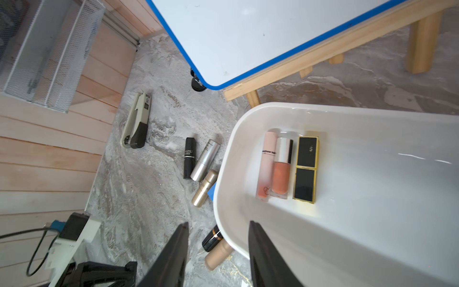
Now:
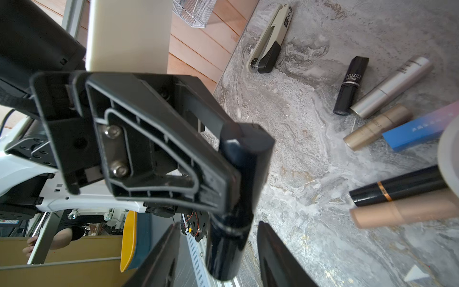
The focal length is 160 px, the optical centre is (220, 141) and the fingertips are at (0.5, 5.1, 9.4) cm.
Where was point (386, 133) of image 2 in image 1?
[209, 190]
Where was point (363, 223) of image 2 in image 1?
[212, 265]
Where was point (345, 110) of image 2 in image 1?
[189, 176]
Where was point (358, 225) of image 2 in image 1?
[210, 268]
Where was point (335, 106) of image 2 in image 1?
[184, 174]
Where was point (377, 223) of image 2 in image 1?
[218, 261]
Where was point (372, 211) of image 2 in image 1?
[213, 253]
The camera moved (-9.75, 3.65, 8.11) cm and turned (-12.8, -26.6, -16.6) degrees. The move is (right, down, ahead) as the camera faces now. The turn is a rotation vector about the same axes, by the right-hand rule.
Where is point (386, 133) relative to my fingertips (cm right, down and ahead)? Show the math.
Same point in image 1: (209, 190)
Lens distortion: small
Corrected for the turn = (209, 190) rotated by (12.8, 26.6, 16.6) degrees = (276, 160)
Disparity in x = 276 − 386 = -110 px
Pixels from centre = 276 − 220 = 56 px
Depth = (focal length × move right − pixels from centre × move ahead) / disparity = (160 × (-9.75) − 56 × 8.11) / (-110) = (-1560 − 454.16) / (-110) = -2014.16 / (-110) = 18.3 cm
Right of the camera = (x − centre x) × depth / focal length = (386 − 220) × 18.3 / 160 = 19.0 cm
Down from the camera = (y − centre y) × depth / focal length = (133 − 141) × 18.3 / 160 = -0.9 cm
From the fingertips = (right, down, depth) − fingertips = (19.0, -0.9, 18.3) − (0.5, 5.1, 9.4) = (18.5, -6.0, 8.9) cm
Between the fingers? no
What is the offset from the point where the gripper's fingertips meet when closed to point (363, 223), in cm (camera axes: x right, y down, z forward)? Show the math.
Same point in image 1: (212, 265)
Lens distortion: small
Corrected for the turn = (212, 265) rotated by (12.8, 26.6, 16.6) degrees = (257, 223)
Disparity in x = 257 − 363 = -106 px
Pixels from centre = 257 − 220 = 37 px
Depth = (focal length × move right − pixels from centre × move ahead) / disparity = (160 × (-9.75) − 37 × 8.11) / (-106) = (-1560 − 300.07) / (-106) = -1860.07 / (-106) = 17.5 cm
Right of the camera ≈ 15.7 cm
Down from the camera ≈ 8.4 cm
From the fingertips = (right, down, depth) − fingertips = (15.7, 8.4, 17.5) − (0.5, 5.1, 9.4) = (15.2, 3.3, 8.1) cm
Between the fingers? no
